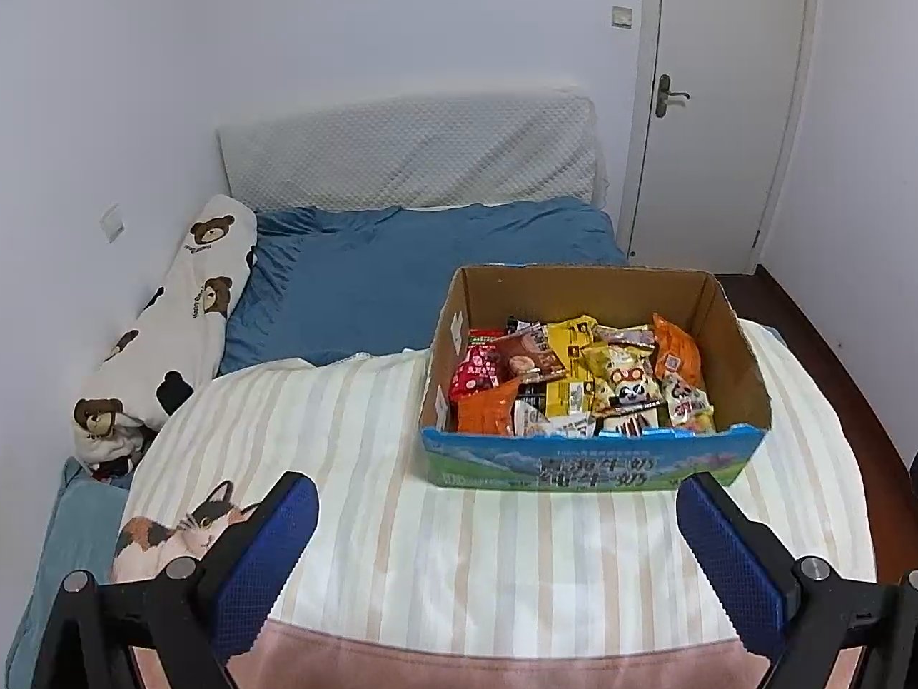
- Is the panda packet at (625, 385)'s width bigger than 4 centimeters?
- Yes.
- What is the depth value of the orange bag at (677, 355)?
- Approximately 50.5 centimeters.
